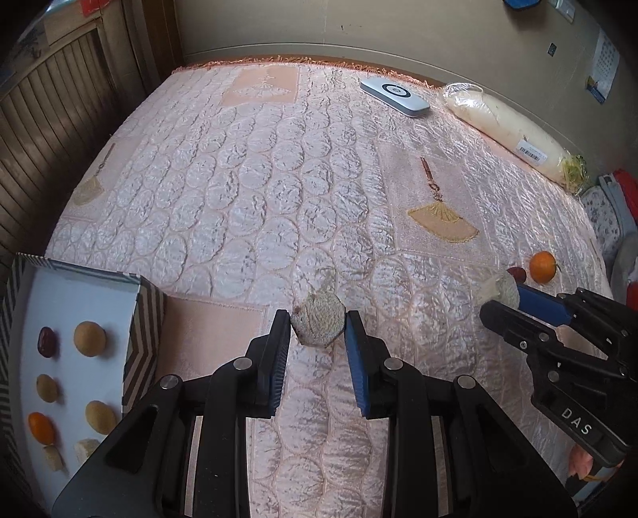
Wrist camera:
deeper of the point at (451, 154) and the point at (217, 339):
The point at (451, 154)
distance from camera to the point at (147, 305):
12.2 cm
greater camera distance (the point at (302, 97), the point at (475, 250)):
The point at (302, 97)
deeper object, the point at (460, 291) vs the point at (152, 126):
The point at (152, 126)
